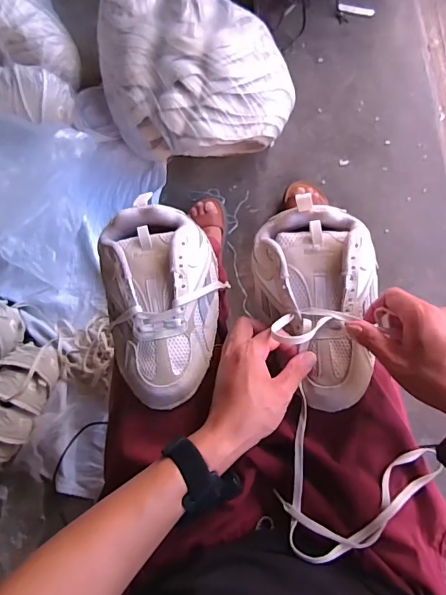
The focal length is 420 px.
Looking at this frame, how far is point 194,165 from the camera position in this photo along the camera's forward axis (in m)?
1.016

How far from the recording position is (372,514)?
0.412 meters

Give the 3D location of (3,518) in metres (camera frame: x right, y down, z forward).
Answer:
(-0.437, 0.438, 0.845)

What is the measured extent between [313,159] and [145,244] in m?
0.667

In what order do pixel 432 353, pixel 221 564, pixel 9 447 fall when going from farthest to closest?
pixel 9 447, pixel 221 564, pixel 432 353

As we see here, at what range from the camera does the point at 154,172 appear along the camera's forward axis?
1.005 m

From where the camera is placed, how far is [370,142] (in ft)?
3.251

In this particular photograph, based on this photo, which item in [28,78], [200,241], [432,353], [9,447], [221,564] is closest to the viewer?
[432,353]

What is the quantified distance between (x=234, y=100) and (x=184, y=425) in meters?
0.702

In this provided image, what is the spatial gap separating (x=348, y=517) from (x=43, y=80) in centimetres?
101.5

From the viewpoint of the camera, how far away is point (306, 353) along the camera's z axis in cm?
42.5

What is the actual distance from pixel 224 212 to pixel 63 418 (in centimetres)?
56.4

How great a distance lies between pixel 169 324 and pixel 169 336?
0.50 inches

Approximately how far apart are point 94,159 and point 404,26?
838 millimetres

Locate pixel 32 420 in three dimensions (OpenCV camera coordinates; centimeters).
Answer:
(-38.0, 24.5, 84.7)

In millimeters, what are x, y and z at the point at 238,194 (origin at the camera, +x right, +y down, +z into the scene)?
(36, -244, 990)

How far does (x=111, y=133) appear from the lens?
104.1 centimetres

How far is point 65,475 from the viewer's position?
0.843 meters

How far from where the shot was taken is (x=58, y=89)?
95.4cm

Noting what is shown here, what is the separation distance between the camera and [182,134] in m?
0.888

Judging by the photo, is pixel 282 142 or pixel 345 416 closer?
pixel 345 416

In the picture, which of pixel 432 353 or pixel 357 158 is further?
pixel 357 158

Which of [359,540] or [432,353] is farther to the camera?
[359,540]
